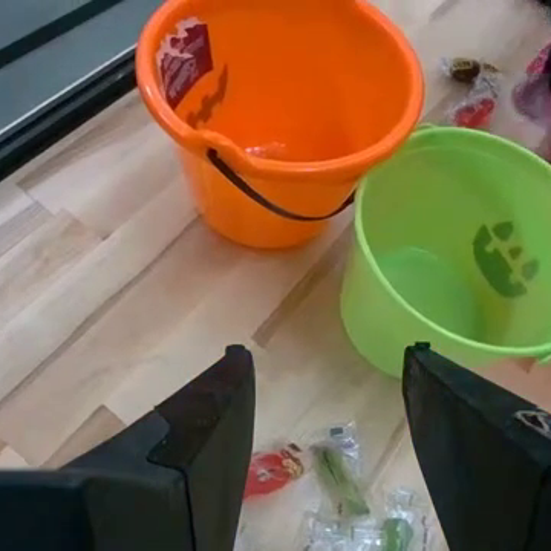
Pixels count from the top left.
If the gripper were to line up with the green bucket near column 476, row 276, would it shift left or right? Right
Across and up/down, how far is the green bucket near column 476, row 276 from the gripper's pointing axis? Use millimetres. 134 mm to the right, 70 mm down
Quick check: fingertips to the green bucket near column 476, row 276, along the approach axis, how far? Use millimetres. 259 mm
